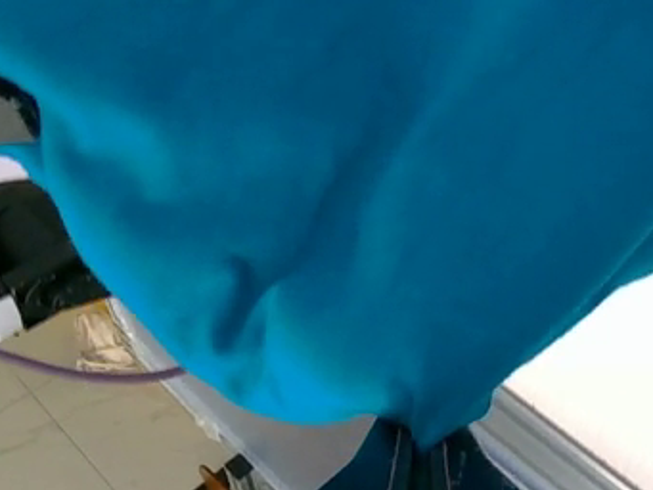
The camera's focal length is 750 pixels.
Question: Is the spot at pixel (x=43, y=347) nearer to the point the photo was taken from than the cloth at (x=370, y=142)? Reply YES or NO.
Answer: NO

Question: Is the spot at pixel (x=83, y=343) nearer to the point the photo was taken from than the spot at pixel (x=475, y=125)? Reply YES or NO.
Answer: NO

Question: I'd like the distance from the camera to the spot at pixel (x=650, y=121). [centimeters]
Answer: about 13.6 centimetres

